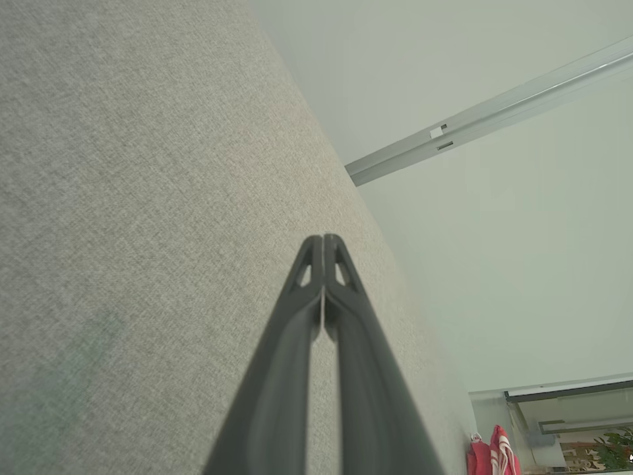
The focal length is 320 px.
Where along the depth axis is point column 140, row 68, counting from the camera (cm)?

The camera is 18.1 centimetres from point column 140, row 68.

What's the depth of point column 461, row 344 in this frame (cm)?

Point column 461, row 344 sits about 108.3 centimetres away.

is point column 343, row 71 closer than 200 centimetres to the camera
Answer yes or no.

Yes

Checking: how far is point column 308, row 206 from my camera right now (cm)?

The camera is 29.6 centimetres from point column 308, row 206.

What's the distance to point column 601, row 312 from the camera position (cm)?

84.5 centimetres, roughly.

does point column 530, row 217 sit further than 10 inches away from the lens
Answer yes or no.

Yes

